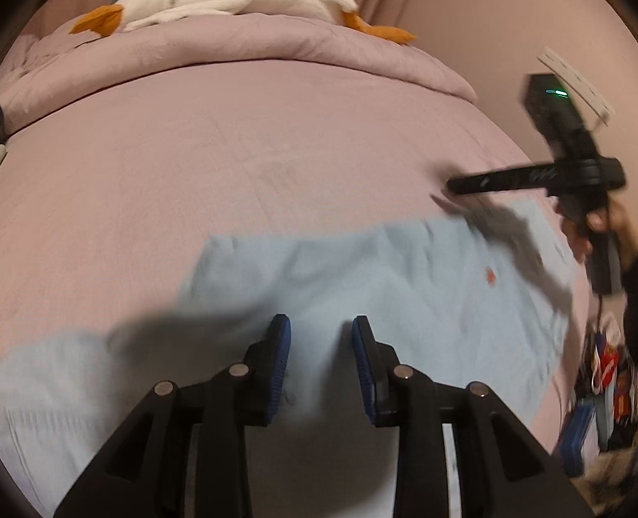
The pale blue pants @ (365,287) are how far from the camera? Tell me briefly. The depth of the pale blue pants @ (365,287) is 13.8 centimetres.
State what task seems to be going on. Someone seems to be handling a light blue garment on a bed using grippers, perhaps to straighten or fold it.
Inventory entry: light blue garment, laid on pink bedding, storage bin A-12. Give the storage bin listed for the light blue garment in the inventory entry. The light blue garment is listed under storage bin A-12.
What's the distance to the pink bed sheet @ (240,163) from the camera position? Answer in a sentence. Judging by eye, the pink bed sheet @ (240,163) is 16.9 centimetres from the camera.
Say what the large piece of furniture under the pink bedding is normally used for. Sleeping and resting
Depth estimate for the folded pink duvet @ (282,43), please. Tell me briefly. The folded pink duvet @ (282,43) sits 29.1 centimetres from the camera.
Where along the depth axis is the surface at (364,466), counting from the camera? Answer in a sentence. The distance from the camera to the surface at (364,466) is 8.6 centimetres.
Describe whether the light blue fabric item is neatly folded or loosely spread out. The light blue fabric item is loosely spread out and wrinkled.
